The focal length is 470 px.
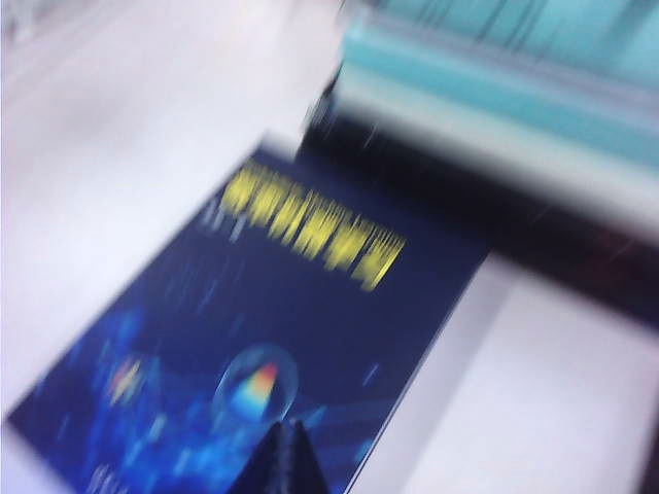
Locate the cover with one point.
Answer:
[238, 341]

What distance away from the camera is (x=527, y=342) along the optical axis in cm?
29.7

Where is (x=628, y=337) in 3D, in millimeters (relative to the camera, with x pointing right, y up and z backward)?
(182, -57, -292)

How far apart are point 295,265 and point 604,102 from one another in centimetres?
20.6

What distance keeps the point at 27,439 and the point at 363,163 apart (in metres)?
0.280

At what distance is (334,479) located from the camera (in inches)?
10.05

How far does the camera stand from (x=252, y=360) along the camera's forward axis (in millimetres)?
289

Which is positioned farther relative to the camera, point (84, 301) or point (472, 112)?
point (84, 301)

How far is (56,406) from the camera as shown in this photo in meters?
0.289

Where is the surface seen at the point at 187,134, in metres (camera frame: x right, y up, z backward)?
(-0.130, 0.098, -0.416)

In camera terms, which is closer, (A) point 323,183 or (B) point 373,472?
(B) point 373,472

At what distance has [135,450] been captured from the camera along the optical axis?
0.890ft

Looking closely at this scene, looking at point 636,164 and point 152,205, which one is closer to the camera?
point 636,164

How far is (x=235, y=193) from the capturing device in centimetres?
35.4

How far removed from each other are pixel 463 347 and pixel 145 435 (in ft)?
0.654

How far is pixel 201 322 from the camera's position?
30.5cm

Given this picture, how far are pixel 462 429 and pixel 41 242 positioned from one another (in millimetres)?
340

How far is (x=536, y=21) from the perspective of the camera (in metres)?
0.292
